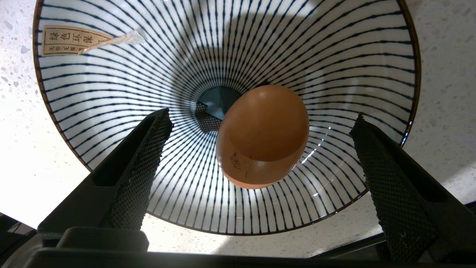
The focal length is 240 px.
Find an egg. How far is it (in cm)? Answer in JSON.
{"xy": [262, 136], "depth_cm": 10.3}
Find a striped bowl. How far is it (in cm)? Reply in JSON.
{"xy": [111, 74], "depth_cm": 13.3}
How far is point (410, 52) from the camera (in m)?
0.09
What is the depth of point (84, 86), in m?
0.13
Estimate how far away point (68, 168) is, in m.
0.20
